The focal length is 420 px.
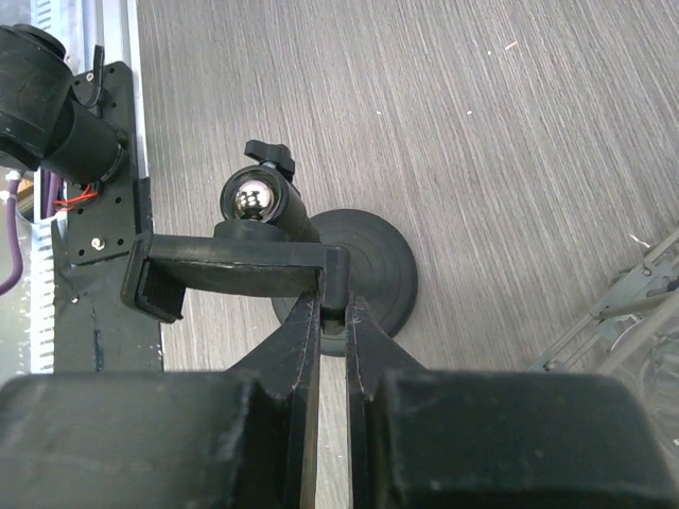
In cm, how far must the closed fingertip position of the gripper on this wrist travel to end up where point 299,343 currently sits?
5.5

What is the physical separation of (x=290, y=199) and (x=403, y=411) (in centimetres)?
11.9

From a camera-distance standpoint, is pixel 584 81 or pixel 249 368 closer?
pixel 249 368

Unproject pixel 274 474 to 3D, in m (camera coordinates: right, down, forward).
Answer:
(-0.009, 0.031, 0.058)

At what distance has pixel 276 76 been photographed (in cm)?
37.6

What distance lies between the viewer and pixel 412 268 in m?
0.298

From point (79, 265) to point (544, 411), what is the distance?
423mm

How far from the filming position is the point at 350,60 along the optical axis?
0.364 metres

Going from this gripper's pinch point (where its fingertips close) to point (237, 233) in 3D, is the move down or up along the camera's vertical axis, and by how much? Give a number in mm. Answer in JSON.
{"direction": "up", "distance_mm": 24}

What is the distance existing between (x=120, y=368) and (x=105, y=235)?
0.383 ft

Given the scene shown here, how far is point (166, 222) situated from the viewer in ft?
1.207

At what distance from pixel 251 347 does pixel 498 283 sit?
0.192 meters

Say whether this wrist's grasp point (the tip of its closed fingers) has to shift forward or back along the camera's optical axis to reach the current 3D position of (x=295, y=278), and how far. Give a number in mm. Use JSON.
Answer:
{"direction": "back", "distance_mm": 19}

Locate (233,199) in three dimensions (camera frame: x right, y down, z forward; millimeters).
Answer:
(-37, -18, 142)

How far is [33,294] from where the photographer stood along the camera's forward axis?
1.240ft

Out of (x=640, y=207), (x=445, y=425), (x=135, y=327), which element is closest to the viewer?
(x=445, y=425)

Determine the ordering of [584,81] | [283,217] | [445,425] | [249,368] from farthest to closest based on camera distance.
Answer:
[584,81], [283,217], [249,368], [445,425]

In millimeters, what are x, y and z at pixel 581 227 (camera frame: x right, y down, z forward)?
(171, -19, 293)

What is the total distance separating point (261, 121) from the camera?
37.0cm

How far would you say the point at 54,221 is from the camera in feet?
1.283

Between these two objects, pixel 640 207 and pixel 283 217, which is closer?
pixel 283 217

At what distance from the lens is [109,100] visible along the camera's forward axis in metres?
0.402

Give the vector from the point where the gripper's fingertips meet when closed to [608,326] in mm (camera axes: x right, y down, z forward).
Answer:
(137, 18, 58)

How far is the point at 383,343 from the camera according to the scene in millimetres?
95

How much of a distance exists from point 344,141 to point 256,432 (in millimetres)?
323

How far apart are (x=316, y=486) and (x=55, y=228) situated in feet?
1.081

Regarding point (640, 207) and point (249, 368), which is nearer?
point (249, 368)
